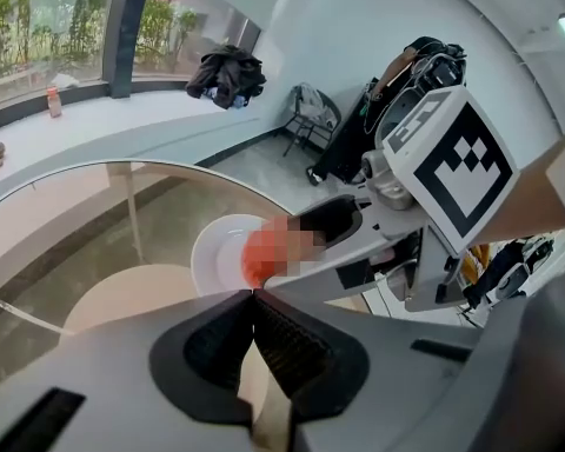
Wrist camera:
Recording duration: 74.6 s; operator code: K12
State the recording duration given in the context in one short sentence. The recording duration is 74.6 s.
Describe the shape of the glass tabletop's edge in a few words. Smoothly curved, like a circle
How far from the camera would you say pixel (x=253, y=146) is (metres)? roughly 1.588 m
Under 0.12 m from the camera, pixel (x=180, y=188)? no
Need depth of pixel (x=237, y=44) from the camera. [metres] roughly 0.902 m
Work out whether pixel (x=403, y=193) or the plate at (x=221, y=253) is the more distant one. the plate at (x=221, y=253)
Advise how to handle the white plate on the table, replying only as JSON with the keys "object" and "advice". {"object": "white plate", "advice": "Grip it gently by the rim and keep it level so that nothing on it slides off."}
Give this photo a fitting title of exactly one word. Robotics
